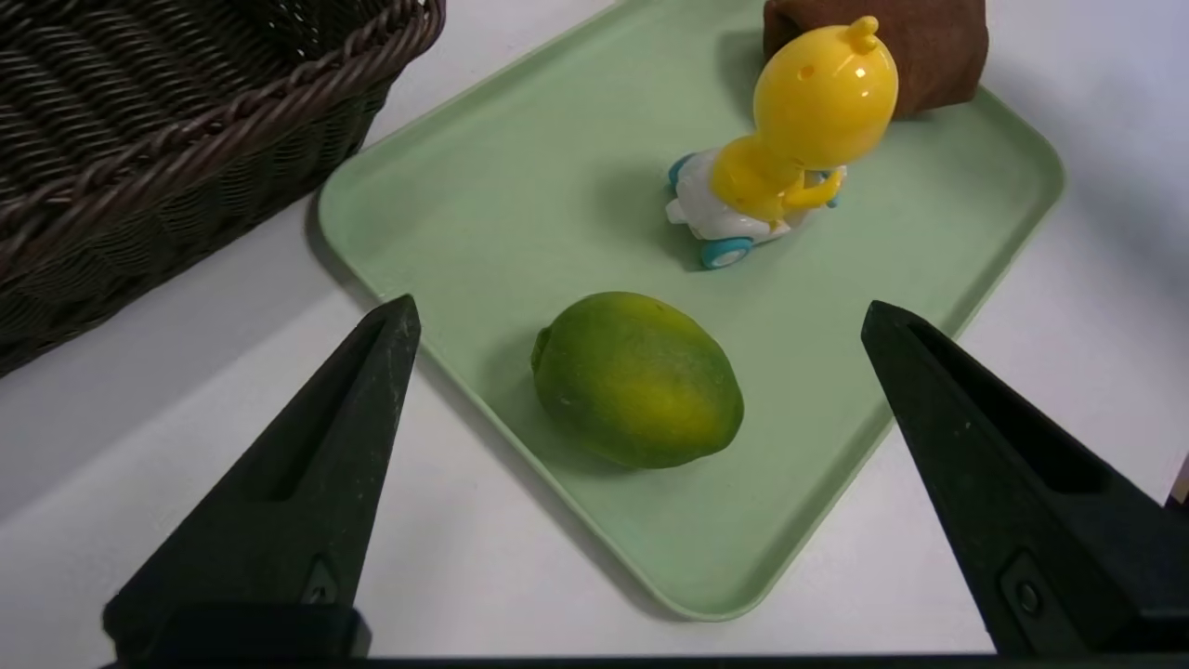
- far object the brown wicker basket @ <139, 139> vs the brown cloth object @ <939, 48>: the brown cloth object
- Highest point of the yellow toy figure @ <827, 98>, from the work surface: 0.119 metres
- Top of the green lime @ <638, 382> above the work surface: 0.063 metres
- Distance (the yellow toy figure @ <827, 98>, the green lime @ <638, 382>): 0.126 metres
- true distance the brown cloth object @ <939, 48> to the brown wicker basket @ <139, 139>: 0.368 metres
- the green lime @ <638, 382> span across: 0.078 metres
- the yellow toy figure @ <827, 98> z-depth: 0.220 metres
